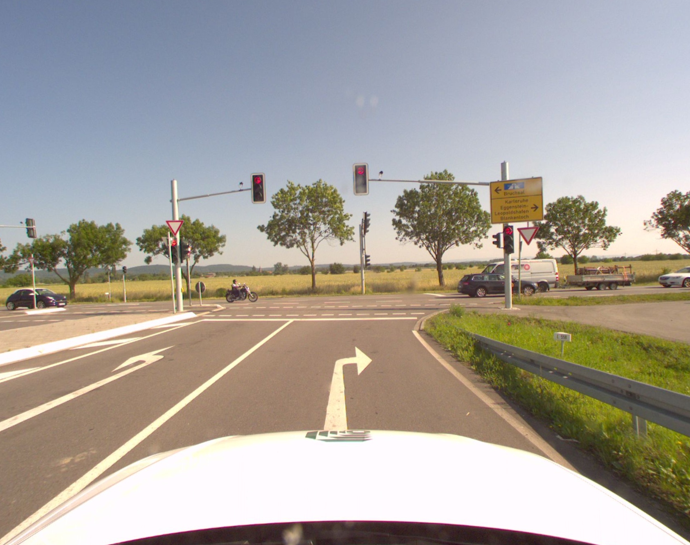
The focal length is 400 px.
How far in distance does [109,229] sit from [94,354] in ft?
152

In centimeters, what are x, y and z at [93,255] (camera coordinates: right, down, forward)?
(-2921, -189, 4491)

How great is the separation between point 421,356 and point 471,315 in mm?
7434

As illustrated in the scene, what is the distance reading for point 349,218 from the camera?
44.1 metres

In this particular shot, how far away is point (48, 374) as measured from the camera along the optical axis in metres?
6.20

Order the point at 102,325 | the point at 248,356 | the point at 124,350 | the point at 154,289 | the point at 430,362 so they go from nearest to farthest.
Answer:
the point at 430,362
the point at 248,356
the point at 124,350
the point at 102,325
the point at 154,289

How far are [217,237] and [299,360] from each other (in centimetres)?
4274

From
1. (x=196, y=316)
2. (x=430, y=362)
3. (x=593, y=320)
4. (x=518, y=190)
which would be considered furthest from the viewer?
(x=518, y=190)

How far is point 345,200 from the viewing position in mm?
43886

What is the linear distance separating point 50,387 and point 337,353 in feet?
15.4

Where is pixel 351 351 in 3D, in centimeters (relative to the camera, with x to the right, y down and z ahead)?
(13, 159, 805)

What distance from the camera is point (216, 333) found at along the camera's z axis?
1068 centimetres

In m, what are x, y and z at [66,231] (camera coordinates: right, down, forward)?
(-34.29, -4.97, 47.60)

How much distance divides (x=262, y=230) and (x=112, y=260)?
18378mm

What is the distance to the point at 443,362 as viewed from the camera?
6929 millimetres

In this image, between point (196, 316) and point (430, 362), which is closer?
point (430, 362)

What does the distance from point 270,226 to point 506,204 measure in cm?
2975

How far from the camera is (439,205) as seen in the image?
155 feet

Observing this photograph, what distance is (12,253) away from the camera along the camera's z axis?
4478 centimetres

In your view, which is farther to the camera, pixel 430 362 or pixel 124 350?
pixel 124 350

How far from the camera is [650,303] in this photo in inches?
730

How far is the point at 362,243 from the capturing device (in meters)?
35.4

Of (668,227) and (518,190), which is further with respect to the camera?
(668,227)
